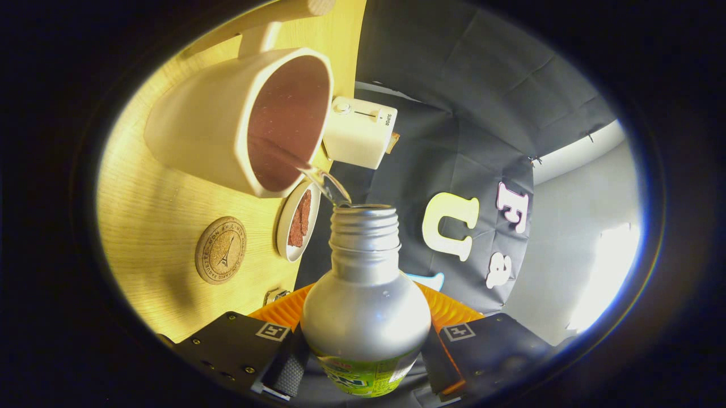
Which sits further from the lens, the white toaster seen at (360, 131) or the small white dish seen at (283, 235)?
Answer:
It would be the white toaster.
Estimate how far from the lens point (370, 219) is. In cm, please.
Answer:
It's about 7.7 centimeters away.
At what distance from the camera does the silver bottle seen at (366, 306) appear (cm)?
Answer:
Depth: 7.0 centimeters.
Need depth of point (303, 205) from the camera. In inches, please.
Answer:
Close to 14.5 inches.
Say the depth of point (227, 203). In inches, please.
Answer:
Depth: 5.7 inches.
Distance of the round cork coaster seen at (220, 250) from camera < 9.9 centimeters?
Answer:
no
